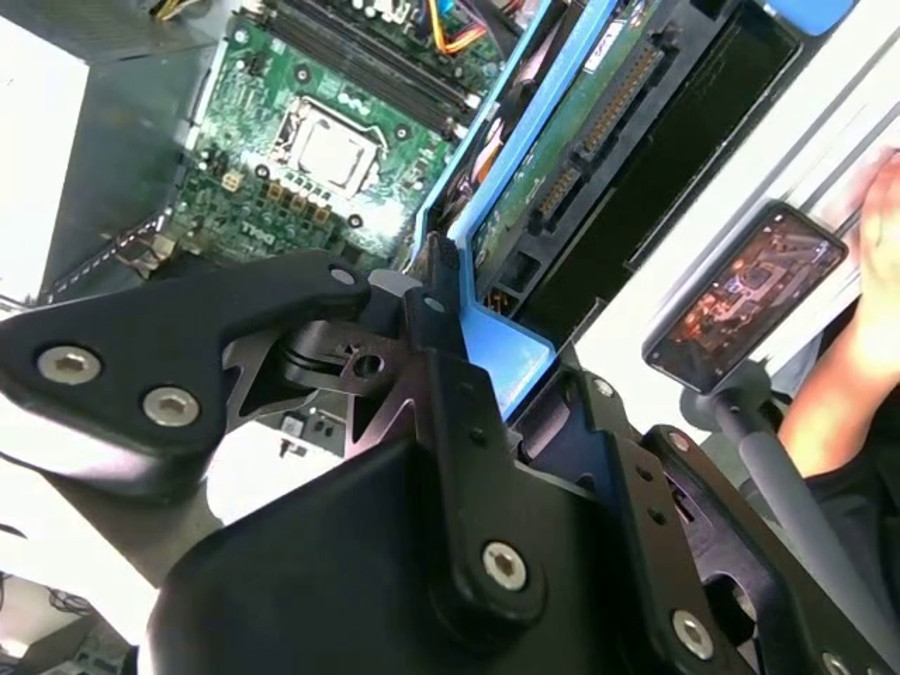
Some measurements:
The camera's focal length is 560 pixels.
Q1. Give me the longest visible dimension of the black phone. In m, please.
A1. about 0.163 m

Q2. camera to the black phone distance pls
In m, please.
A2. about 0.432 m

